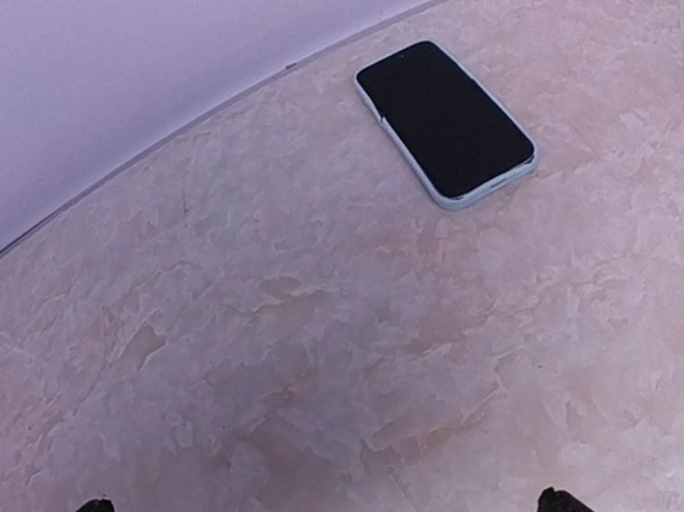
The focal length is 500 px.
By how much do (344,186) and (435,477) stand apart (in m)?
0.20

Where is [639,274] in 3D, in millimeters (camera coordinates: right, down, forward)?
(167, 8, 243)

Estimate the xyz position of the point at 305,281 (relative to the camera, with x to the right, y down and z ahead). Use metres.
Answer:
(-0.023, 0.016, 0.311)

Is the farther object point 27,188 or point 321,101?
point 27,188

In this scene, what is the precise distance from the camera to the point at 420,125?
32.5 centimetres

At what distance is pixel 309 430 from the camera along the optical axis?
0.866 ft

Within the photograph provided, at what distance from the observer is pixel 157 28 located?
37.5 cm

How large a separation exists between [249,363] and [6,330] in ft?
0.93

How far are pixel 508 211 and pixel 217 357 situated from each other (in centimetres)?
20.3

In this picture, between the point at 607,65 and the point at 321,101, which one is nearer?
the point at 607,65

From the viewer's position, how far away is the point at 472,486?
8.77 inches

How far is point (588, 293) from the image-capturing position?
0.816 feet

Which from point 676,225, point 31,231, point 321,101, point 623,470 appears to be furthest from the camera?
point 31,231

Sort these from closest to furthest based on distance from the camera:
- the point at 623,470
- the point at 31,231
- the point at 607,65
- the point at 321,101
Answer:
the point at 623,470 → the point at 607,65 → the point at 321,101 → the point at 31,231

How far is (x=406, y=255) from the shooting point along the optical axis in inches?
11.68

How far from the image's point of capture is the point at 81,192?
46.9cm

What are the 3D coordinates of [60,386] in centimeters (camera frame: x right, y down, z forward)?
(-22.3, 10.2, 33.9)

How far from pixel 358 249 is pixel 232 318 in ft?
0.31

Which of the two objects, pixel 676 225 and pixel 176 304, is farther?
pixel 176 304

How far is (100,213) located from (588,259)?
40.0cm

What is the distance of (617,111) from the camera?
29.6 centimetres

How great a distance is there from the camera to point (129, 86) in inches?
16.05

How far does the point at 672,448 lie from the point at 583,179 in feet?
0.55
